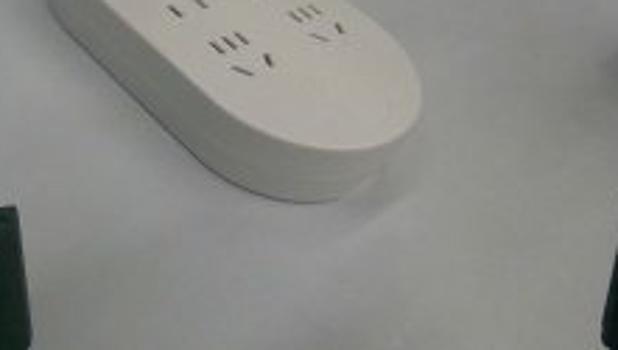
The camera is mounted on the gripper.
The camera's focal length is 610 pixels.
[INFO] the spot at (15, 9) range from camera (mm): 247
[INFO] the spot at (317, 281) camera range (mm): 206
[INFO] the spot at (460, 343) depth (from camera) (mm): 209
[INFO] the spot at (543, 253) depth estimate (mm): 251
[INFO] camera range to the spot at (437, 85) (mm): 307
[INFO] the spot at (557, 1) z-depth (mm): 415
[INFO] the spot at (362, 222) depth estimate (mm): 230
